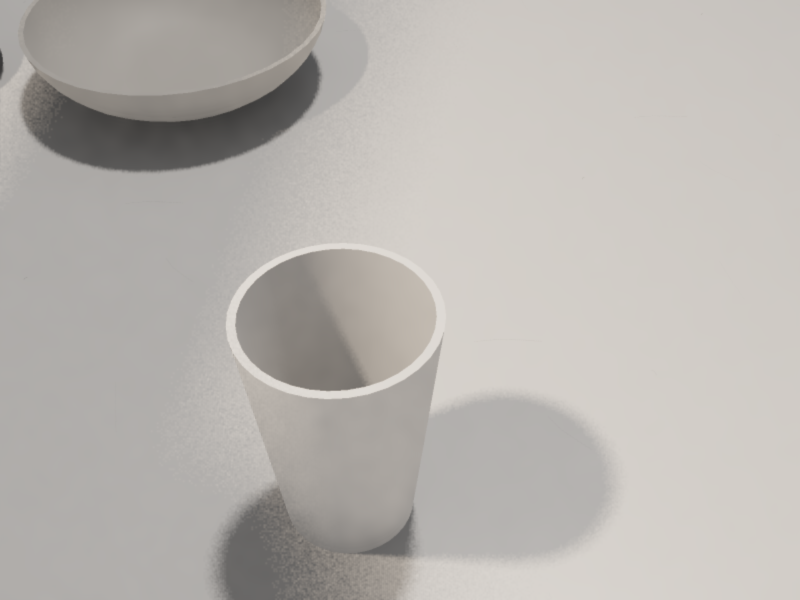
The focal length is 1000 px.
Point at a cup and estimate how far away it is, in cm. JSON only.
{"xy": [340, 346], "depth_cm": 37.8}
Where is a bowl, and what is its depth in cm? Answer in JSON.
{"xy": [168, 52], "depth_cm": 64.0}
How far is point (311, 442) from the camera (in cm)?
32.2
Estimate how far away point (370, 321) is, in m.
0.37
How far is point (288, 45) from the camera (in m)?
0.62
